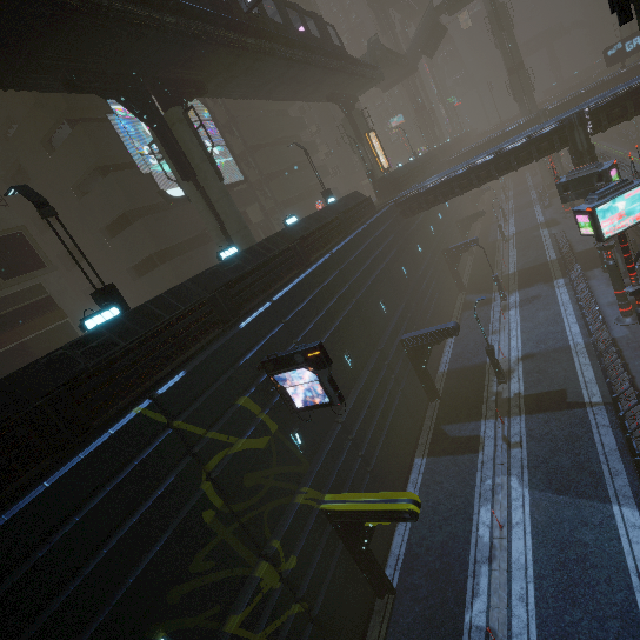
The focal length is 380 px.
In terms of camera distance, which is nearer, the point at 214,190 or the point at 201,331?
the point at 201,331

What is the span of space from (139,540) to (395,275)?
21.5m

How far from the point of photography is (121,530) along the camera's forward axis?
8.63 meters

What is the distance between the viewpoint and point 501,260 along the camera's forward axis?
4123 centimetres

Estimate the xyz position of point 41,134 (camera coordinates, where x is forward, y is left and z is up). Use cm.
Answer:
(2363, 1707, 1144)

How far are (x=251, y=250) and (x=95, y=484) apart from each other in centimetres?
1029

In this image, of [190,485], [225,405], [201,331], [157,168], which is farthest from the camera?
[157,168]

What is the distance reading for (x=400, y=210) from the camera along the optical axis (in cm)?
2992

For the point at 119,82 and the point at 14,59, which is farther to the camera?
the point at 119,82

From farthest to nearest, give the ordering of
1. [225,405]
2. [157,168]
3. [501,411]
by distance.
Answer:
[157,168], [501,411], [225,405]

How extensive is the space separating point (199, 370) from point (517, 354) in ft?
69.4

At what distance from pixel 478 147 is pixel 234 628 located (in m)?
57.1

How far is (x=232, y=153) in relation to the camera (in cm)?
3185

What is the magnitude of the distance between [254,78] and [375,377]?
20.3 metres

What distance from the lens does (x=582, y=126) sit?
23.1 meters

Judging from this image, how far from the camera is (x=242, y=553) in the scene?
36.2 ft

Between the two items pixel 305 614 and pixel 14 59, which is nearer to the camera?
pixel 305 614

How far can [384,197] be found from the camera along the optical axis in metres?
34.7

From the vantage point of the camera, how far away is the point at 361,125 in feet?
126

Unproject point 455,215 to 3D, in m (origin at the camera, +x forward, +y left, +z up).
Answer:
(48.53, -17.93, 13.75)

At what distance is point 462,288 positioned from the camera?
3848cm

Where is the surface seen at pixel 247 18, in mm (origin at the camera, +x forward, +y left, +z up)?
(20247, 3887, 16386)

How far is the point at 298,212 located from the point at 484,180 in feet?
59.9
